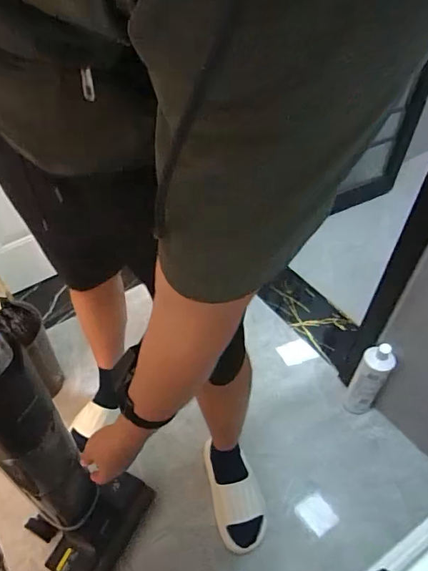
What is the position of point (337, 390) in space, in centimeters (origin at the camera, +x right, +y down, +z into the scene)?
(37.0, 32.1, 124.3)

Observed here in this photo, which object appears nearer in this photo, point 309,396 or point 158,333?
point 158,333

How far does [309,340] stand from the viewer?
137.1cm

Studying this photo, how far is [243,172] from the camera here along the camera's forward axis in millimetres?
252

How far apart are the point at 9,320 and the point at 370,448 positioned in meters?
1.026

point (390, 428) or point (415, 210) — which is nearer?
point (415, 210)

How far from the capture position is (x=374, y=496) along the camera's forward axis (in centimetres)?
105.1

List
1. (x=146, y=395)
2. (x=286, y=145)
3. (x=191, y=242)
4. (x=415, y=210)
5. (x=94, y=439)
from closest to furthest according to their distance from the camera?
(x=286, y=145) → (x=191, y=242) → (x=146, y=395) → (x=94, y=439) → (x=415, y=210)

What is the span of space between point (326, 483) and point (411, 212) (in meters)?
0.712

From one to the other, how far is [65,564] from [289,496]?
0.580 metres

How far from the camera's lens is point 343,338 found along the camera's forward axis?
1.451 meters

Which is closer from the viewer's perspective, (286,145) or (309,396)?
(286,145)

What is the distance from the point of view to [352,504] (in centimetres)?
104.4

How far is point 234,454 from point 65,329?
708mm

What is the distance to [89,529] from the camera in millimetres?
909

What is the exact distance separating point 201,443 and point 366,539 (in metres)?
0.476

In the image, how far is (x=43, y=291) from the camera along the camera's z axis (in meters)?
1.475

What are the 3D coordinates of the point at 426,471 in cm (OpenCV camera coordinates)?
(55.2, 48.9, 105.6)

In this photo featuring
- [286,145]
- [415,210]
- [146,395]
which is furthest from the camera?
[415,210]

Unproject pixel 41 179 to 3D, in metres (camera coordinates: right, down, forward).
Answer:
(-0.221, -0.131, 0.552)

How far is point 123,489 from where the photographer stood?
3.222 ft

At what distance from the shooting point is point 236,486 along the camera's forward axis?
1.010m

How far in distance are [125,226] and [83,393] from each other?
884 millimetres
